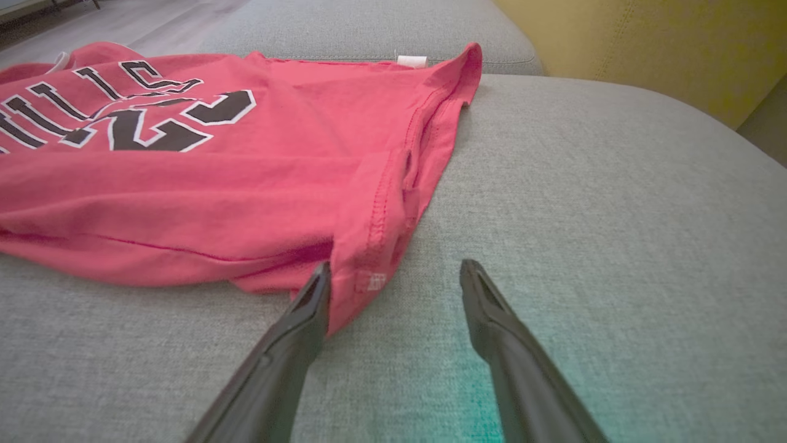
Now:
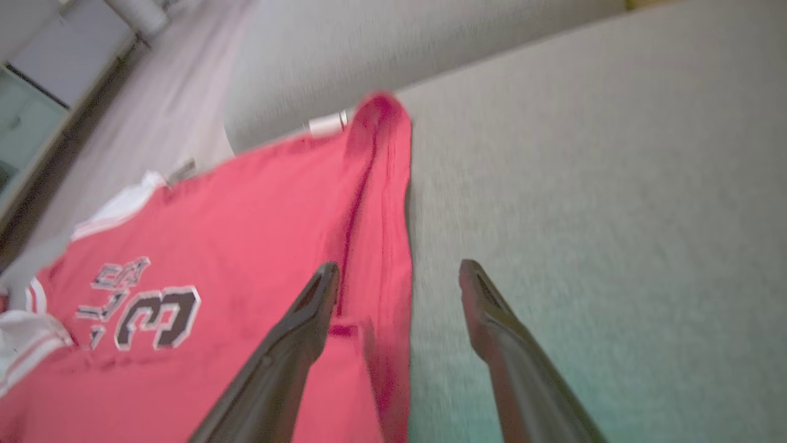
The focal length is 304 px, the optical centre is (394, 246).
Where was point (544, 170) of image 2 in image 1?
[499, 112]
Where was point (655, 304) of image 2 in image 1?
[569, 177]
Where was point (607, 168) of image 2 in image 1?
[539, 119]
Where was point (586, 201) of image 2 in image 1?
[526, 129]
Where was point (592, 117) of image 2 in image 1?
[530, 99]
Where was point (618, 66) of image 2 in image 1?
[546, 85]
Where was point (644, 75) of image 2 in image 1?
[562, 92]
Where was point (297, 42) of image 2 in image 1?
[297, 21]
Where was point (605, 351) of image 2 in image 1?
[538, 192]
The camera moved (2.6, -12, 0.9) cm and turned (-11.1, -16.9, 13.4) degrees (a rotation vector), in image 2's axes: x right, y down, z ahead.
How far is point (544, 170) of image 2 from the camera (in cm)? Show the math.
Match in image 1: (499, 112)
Lens distortion: small
Corrected for the turn = (499, 112) rotated by (11.1, 16.9, -13.4) degrees = (582, -37)
Parallax in y = -37 − 170 = -207 px
Pixels from centre = -37 − 246 = -283 px
Depth = (focal length × move down − pixels from centre × move ahead) / parallax = (304 × (-12) − (-283) × 0.9) / (-207) = (-3648 − (-254.7)) / (-207) = -3393.3 / (-207) = 16.4 cm
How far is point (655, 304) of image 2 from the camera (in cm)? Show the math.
Match in image 1: (569, 177)
Lens distortion: small
Corrected for the turn = (569, 177) rotated by (11.1, 16.9, -13.4) degrees = (704, 14)
Parallax in y = 14 − 304 = -290 px
Pixels from centre = 14 − 246 = -232 px
Depth = (focal length × move down − pixels from centre × move ahead) / parallax = (304 × (-12) − (-232) × 0.9) / (-290) = (-3648 − (-208.8)) / (-290) = -3439.2 / (-290) = 11.9 cm
